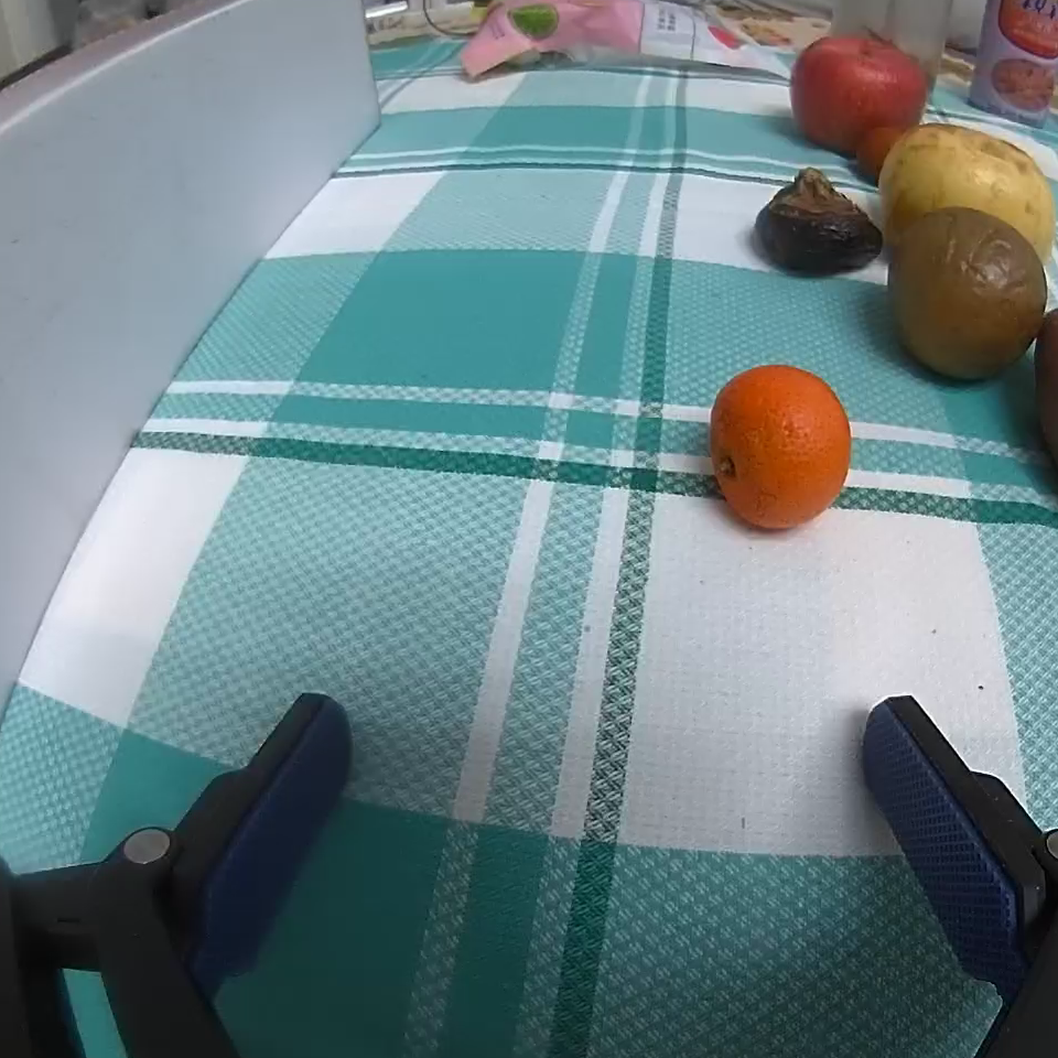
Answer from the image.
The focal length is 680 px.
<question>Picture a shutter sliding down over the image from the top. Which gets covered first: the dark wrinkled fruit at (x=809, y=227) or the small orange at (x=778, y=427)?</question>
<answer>The dark wrinkled fruit</answer>
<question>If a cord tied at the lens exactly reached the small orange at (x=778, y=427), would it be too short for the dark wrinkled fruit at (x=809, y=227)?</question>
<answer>Yes</answer>
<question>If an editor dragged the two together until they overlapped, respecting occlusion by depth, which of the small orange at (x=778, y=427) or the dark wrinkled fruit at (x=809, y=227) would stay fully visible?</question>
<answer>The small orange</answer>
